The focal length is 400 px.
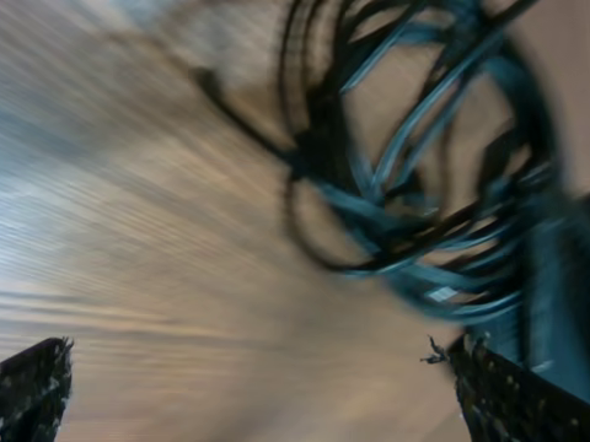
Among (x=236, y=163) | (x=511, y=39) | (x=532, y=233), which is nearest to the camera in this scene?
(x=532, y=233)

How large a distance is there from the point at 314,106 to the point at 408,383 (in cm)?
50.2

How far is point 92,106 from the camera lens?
192 millimetres

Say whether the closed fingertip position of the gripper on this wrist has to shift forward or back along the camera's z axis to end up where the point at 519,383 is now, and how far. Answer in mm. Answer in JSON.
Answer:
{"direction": "back", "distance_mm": 18}

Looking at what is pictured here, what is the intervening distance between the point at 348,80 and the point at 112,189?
0.524 feet

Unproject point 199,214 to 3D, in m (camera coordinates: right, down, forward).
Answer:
(-0.063, -0.004, 0.259)

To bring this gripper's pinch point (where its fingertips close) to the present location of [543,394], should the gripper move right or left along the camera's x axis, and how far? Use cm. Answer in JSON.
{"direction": "right", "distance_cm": 5.1}

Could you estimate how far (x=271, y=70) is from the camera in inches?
8.98

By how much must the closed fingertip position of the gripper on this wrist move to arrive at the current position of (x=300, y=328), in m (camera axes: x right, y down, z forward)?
(0.012, 0.070, 0.294)

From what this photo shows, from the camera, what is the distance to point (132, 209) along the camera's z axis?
0.765 ft

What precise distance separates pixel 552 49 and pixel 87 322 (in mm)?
416

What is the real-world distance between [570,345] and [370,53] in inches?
7.52

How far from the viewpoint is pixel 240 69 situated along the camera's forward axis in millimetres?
219

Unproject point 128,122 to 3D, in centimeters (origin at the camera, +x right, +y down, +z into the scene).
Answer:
(-8.8, -5.2, 20.4)

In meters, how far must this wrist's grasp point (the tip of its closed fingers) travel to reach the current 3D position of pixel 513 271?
0.11

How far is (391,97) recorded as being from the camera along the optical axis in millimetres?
283

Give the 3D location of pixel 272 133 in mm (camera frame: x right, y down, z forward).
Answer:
(-15, -55, 251)

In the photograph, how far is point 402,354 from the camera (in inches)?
21.17

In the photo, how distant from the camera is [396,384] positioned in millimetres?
590

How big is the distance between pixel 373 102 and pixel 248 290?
17.1cm

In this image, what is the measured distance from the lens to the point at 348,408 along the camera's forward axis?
0.55m

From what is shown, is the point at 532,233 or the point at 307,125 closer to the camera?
the point at 532,233

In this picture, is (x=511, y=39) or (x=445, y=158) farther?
(x=445, y=158)

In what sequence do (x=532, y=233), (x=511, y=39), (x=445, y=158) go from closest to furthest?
(x=532, y=233) < (x=511, y=39) < (x=445, y=158)

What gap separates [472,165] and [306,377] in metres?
0.28

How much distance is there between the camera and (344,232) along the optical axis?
1.111ft
